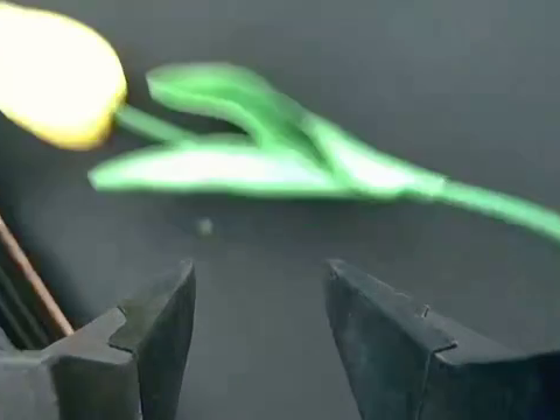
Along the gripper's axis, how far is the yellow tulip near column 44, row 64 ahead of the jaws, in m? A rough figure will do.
0.03 m in the pointing direction.
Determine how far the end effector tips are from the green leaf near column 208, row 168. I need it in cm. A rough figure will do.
roughly 5 cm
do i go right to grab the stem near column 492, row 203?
yes
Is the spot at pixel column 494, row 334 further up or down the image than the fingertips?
The spot at pixel column 494, row 334 is further down in the image.
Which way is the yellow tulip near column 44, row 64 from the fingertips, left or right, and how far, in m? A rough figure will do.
Roughly 0.07 m to the left.
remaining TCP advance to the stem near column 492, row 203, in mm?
Roughly 34 mm ahead of the tips.
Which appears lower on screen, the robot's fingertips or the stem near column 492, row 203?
The robot's fingertips are lower in the photo.
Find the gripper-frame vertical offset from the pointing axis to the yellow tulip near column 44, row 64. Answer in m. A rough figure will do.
You'd move 0.06 m up.
